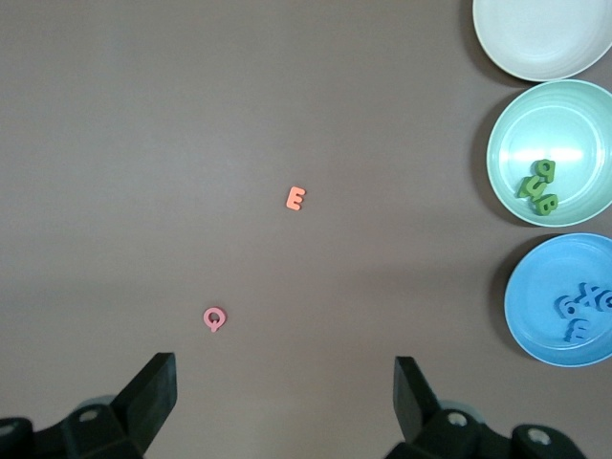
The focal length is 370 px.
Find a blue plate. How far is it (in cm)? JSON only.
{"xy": [559, 286], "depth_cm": 54.1}
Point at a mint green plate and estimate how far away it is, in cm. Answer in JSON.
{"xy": [557, 121], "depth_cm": 51.5}
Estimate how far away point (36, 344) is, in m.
0.59
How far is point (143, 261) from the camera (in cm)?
56.8
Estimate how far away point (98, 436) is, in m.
0.09
